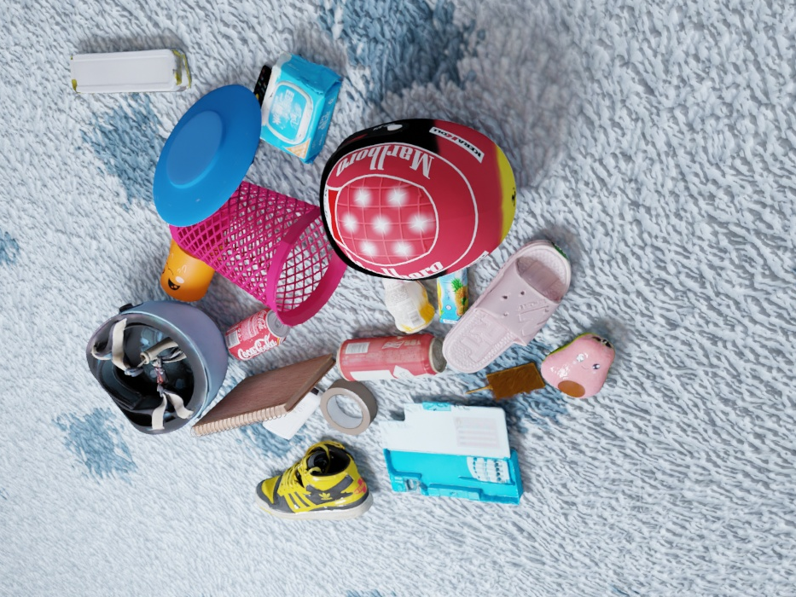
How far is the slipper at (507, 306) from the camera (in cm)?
107.7
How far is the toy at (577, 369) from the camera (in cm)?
108.9
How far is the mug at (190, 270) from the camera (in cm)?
129.3
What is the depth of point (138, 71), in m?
1.176
